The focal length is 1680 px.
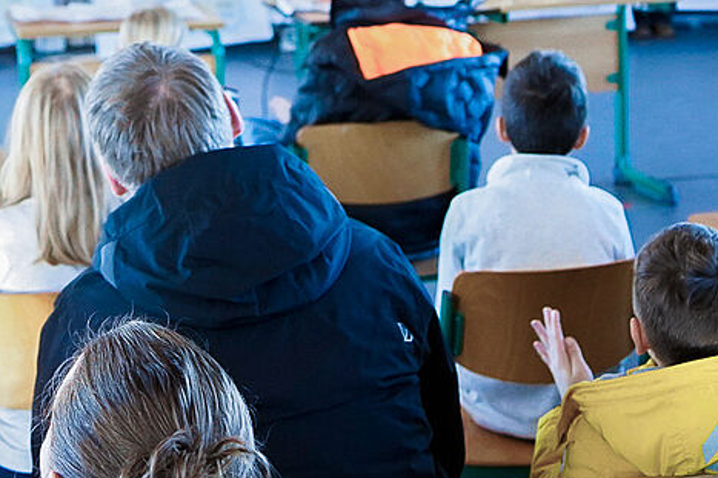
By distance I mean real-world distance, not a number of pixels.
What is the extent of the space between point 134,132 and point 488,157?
4.45 m

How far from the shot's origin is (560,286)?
3017 mm

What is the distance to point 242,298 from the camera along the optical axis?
215 cm

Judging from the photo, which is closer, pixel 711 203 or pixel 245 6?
pixel 711 203

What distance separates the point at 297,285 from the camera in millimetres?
2188

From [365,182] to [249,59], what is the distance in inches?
199

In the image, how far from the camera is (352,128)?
13.7 ft

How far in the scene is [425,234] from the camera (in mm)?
4312

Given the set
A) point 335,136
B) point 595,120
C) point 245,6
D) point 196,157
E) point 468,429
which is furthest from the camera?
point 245,6

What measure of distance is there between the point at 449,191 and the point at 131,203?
2.16 metres

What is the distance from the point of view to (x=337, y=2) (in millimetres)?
4804

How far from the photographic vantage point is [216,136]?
2.54 meters

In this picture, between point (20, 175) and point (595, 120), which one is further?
point (595, 120)

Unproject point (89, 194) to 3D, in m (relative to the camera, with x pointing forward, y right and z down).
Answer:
(3.25, -0.51, -0.09)

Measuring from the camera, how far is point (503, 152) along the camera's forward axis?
6.80m

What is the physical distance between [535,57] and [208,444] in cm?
238

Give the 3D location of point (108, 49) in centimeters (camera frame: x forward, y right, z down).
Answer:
(676, -100, -76)

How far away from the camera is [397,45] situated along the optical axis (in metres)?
4.44

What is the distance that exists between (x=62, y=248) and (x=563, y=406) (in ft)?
4.01

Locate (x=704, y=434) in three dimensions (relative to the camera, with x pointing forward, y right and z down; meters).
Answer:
(2.24, 0.46, 0.26)

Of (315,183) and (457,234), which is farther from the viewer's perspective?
(457,234)

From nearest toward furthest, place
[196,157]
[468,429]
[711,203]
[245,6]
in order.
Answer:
[196,157]
[468,429]
[711,203]
[245,6]

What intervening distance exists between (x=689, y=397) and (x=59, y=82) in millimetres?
1572
